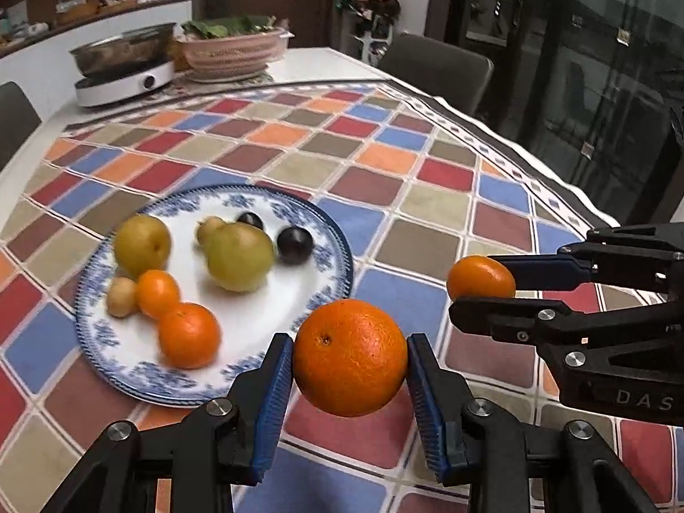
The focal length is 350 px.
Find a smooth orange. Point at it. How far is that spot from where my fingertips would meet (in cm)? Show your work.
Where the fingertips would meet: at (348, 344), depth ≈ 13.1 cm
Smooth orange: at (348, 348), depth ≈ 10.0 cm
Ahead = object depth - fingertip depth = 10.0 - 13.1 = -3.1 cm
Right of the fingertips ≈ 0.0 cm
Down from the fingertips ≈ -0.7 cm
Distance = √(ahead² + right² + down²) = √((-3.1)² + 0.0² + (-0.7)²) = 3.2 cm
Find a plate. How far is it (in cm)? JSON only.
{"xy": [123, 348], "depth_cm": 18.3}
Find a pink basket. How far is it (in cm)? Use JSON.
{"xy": [238, 56], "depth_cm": 60.1}
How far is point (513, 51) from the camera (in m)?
1.29
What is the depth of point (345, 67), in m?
0.81
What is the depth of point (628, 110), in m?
0.86
